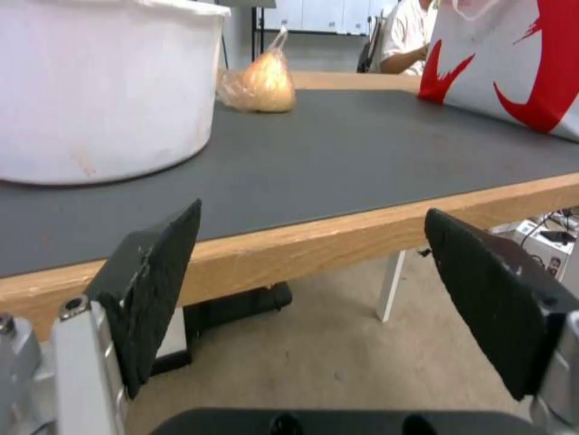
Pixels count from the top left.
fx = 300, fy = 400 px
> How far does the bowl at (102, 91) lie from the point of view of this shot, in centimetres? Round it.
Along the camera's viewing axis, the bowl at (102, 91) is 18 centimetres out.
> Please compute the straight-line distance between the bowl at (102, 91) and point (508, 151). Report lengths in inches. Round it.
Point (508, 151) lies at a distance from the bowl at (102, 91) of about 16 inches.
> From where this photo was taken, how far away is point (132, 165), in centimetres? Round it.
Measured from the camera, point (132, 165) is 21 centimetres away.
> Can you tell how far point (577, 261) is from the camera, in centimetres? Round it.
The camera is separated from point (577, 261) by 60 centimetres.
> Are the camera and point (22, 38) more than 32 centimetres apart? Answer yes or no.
no
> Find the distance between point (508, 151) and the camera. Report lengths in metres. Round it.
From where the picture was taken, point (508, 151) is about 0.35 metres away.
